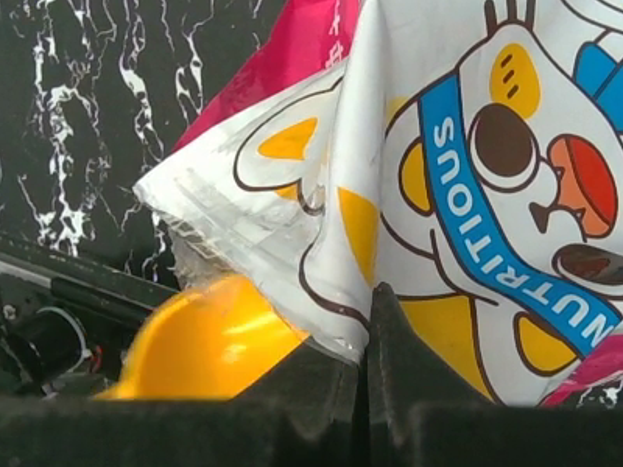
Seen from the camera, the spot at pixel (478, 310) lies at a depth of 14.2 centimetres.
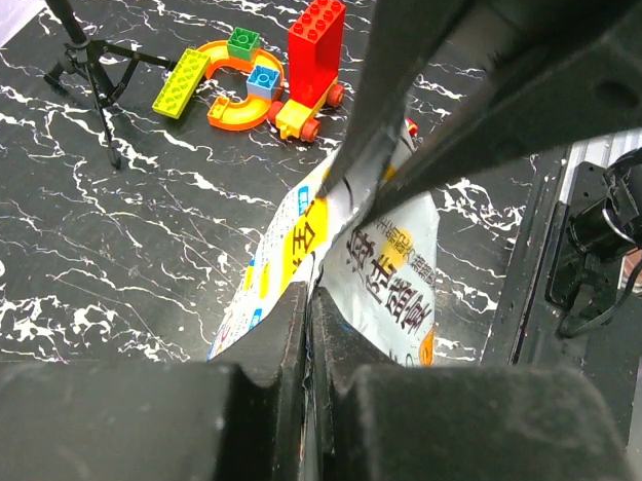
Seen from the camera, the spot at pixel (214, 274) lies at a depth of 42.5 centimetres.
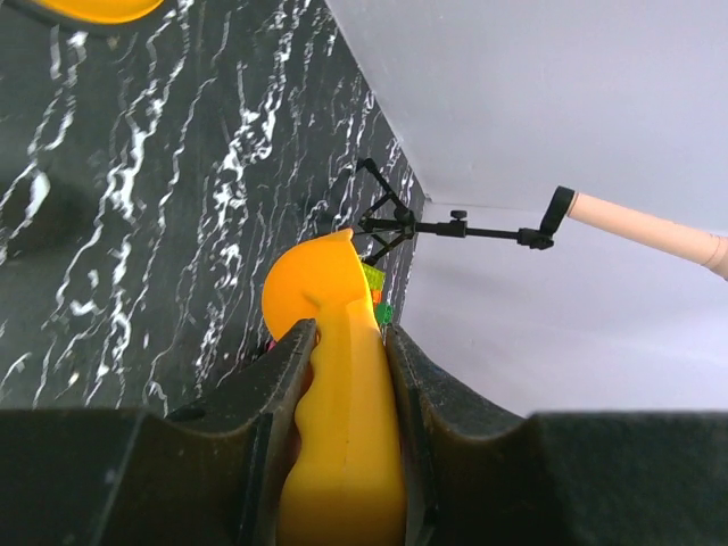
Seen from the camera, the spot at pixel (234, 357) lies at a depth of 45.2 centimetres.
